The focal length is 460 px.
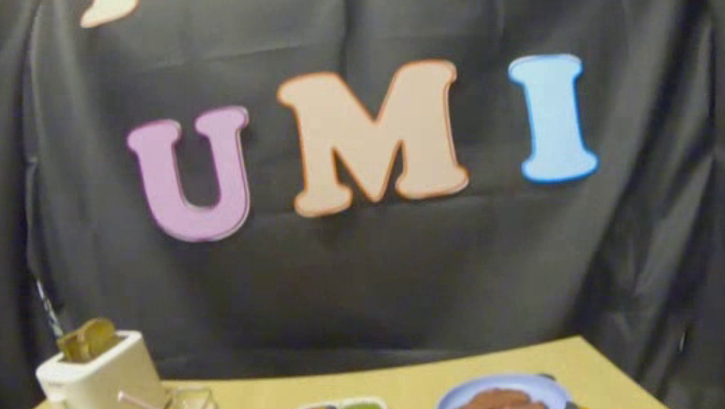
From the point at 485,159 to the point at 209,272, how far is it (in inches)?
26.27

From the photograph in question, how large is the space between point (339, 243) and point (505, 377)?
457mm

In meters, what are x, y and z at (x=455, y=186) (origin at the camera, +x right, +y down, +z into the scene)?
(0.183, -0.043, 0.900)

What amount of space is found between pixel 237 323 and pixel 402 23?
32.63 inches

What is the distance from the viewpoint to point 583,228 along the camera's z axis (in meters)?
0.847

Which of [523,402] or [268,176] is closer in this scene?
[523,402]

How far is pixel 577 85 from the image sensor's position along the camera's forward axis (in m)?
0.849

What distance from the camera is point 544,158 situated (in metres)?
0.869

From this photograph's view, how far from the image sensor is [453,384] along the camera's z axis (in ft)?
2.217

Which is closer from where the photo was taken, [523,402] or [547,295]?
[523,402]

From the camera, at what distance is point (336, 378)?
761mm

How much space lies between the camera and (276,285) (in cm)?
97.3

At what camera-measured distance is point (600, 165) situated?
2.789 ft

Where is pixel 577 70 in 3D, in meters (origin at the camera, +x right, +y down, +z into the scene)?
(0.433, -0.332, 0.844)

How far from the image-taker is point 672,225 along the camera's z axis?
2.678 feet

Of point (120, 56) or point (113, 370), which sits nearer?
point (113, 370)

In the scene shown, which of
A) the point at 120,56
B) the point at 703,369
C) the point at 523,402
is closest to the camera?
the point at 523,402

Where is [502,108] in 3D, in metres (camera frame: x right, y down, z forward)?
(0.276, -0.228, 0.878)

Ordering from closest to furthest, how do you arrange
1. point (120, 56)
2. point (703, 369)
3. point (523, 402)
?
point (523, 402), point (703, 369), point (120, 56)

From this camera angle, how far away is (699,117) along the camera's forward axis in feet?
2.587

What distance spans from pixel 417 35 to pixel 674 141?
0.610 metres

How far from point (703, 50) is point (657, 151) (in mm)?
315

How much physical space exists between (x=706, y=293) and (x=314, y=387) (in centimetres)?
89.3
